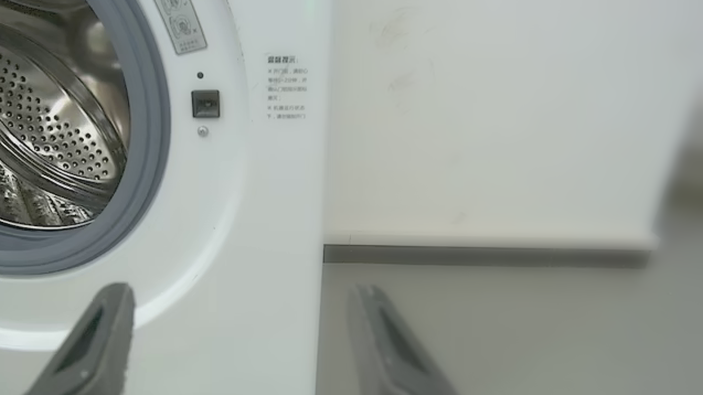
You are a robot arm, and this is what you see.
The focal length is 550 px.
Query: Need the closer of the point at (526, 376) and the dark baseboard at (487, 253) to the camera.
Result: the point at (526, 376)
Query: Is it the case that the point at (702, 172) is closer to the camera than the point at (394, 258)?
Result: no
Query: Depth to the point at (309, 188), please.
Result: 44.8 cm
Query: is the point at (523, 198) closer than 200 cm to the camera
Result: yes
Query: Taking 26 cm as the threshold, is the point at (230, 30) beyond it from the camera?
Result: yes
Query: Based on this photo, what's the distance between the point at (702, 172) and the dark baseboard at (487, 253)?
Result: 68.2 cm
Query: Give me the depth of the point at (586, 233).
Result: 116.1 cm
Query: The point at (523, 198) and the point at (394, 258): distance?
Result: 26.0 cm
